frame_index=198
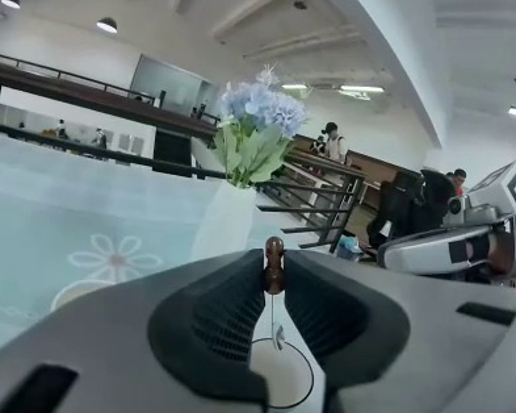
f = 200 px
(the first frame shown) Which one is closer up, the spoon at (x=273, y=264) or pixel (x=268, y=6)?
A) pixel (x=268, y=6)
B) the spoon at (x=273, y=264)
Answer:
B
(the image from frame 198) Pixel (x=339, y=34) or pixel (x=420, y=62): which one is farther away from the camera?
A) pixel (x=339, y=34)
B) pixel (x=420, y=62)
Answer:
A
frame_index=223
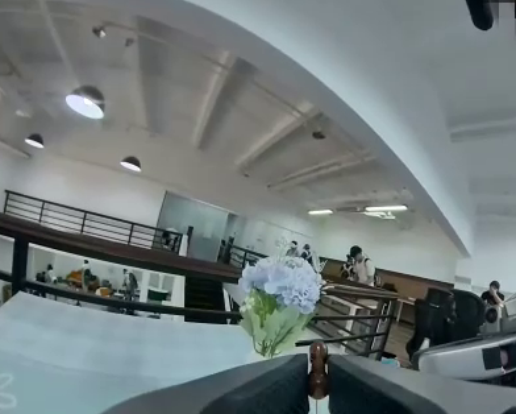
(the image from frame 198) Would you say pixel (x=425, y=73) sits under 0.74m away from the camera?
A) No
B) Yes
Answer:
A
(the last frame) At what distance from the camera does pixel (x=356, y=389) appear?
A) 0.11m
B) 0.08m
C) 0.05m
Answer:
C
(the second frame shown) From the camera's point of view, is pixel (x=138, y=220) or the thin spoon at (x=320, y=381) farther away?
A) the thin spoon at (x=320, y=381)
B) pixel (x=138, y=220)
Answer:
B
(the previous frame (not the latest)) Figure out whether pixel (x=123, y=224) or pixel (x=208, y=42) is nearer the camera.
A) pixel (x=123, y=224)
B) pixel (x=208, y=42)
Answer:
A
